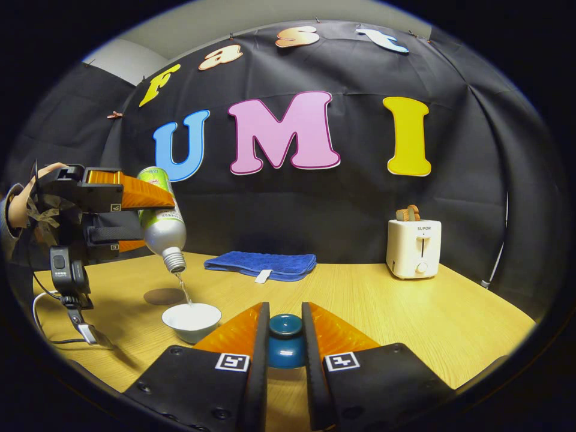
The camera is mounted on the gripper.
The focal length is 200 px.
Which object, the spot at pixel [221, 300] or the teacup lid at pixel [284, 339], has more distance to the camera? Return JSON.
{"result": "spot at pixel [221, 300]"}
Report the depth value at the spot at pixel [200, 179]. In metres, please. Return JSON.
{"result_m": 0.73}
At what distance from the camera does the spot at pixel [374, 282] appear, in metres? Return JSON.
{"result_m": 0.43}
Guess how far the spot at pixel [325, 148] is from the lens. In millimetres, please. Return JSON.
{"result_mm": 570}
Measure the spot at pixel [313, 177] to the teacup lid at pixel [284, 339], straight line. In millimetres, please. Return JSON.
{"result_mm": 567}
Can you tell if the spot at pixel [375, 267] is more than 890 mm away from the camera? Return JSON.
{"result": false}
